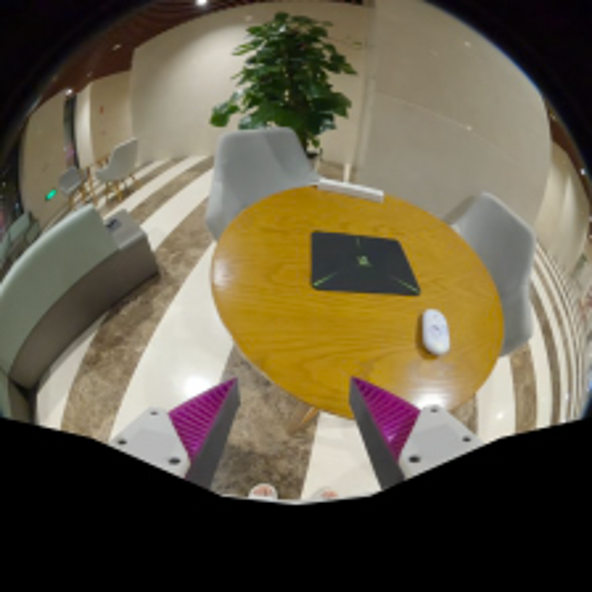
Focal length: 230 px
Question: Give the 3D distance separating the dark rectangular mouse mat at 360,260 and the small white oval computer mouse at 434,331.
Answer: ~23.9 cm

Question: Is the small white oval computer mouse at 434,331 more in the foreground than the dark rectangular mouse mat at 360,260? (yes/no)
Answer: Yes.

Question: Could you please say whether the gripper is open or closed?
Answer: It is open.

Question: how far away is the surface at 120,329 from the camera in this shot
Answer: The camera is 117.0 cm from the surface at 120,329.

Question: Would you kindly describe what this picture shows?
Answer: A gripper with two purple-ridged fingers faces a round wooden table holding a dark mat and a small white mouse-like object, with grey chairs, a sofa and a leafy plant around it on a striped floor.

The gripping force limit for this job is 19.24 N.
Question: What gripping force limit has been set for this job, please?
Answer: 19.24 N

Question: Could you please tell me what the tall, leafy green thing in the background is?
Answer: It is a leafy potted plant.

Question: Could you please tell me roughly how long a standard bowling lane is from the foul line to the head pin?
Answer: A standard bowling lane is about 18.3 metres (60 feet) from the foul line to the head pin.

